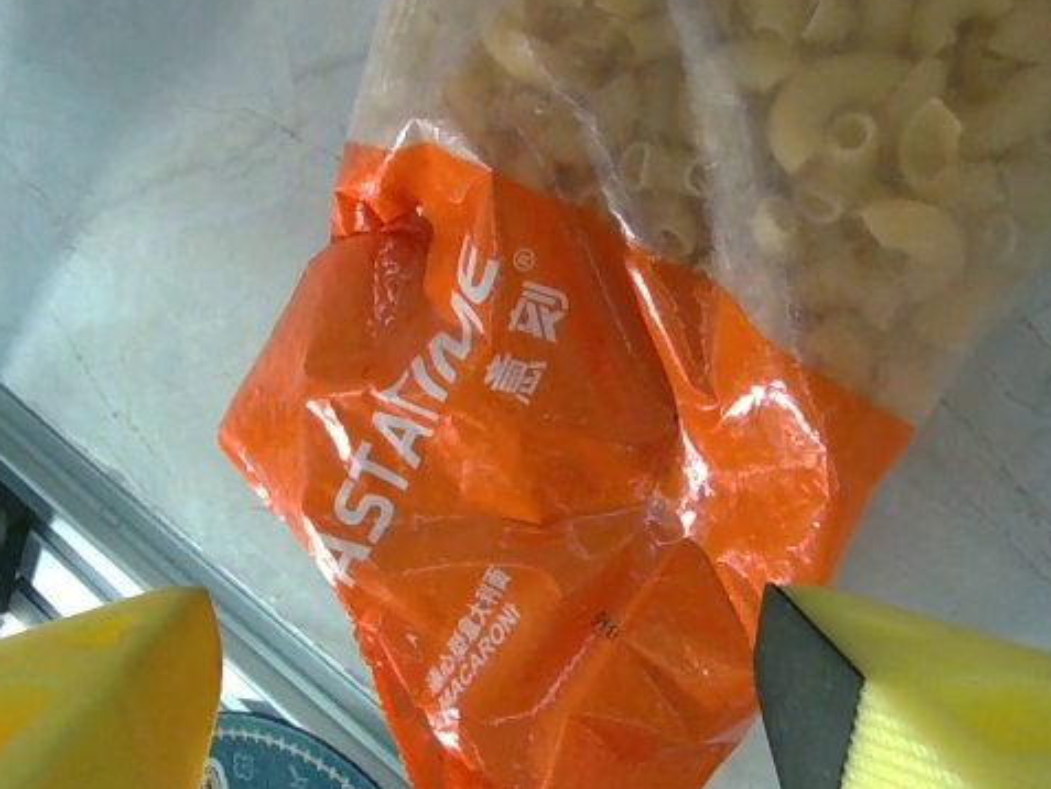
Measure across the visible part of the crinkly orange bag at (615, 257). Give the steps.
Real span ≈ 13.7 cm
Edges: (343, 163), (947, 372)
Apparent span = √((947 − 343)² + (372 − 163)²) = 639 px
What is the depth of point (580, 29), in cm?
17.1
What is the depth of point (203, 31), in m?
0.30
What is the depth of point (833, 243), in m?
0.15
